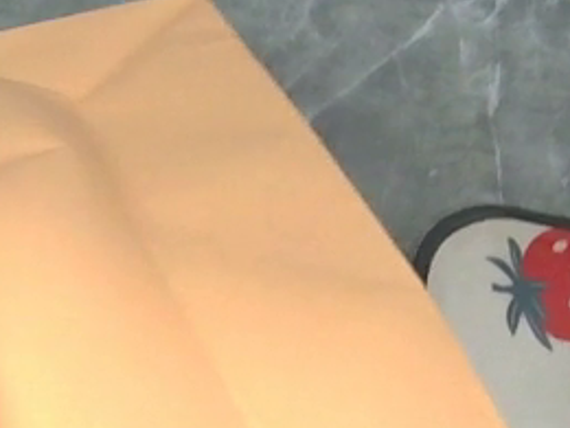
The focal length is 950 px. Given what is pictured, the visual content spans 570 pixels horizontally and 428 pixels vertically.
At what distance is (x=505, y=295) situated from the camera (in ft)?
1.710

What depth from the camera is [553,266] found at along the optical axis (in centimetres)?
53.1

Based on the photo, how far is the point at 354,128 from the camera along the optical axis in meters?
0.545

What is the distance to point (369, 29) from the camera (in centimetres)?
57.2

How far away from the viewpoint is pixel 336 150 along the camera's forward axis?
0.538 m

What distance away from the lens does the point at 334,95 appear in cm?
55.1

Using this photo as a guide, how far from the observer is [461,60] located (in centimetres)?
57.5

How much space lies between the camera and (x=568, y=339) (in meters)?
0.518
